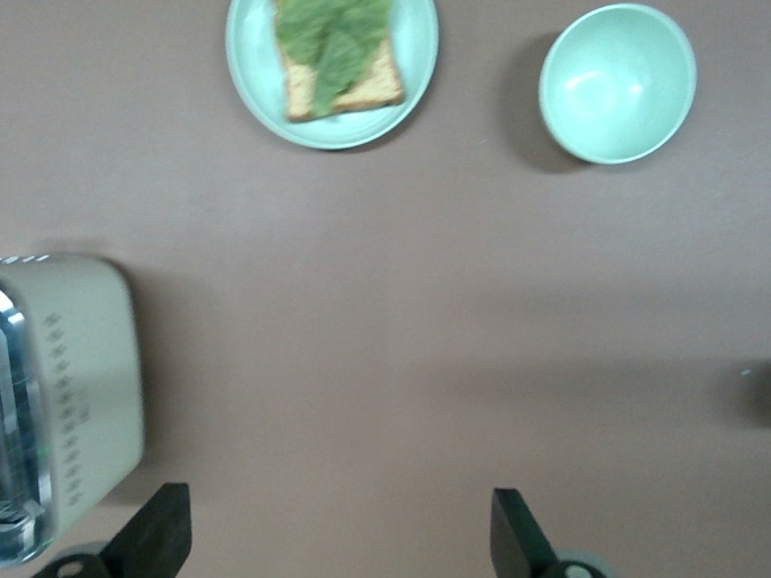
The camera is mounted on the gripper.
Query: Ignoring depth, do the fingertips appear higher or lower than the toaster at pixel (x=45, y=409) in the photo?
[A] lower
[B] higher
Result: [A] lower
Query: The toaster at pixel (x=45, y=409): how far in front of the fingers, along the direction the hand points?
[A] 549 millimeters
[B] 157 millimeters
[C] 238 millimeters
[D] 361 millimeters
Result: [C] 238 millimeters
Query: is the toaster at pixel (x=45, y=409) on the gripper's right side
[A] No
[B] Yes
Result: [A] No
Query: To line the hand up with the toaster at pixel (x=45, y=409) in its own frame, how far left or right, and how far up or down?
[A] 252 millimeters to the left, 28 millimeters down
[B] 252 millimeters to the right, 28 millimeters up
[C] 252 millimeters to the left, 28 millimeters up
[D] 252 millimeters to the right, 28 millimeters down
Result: [A] 252 millimeters to the left, 28 millimeters down
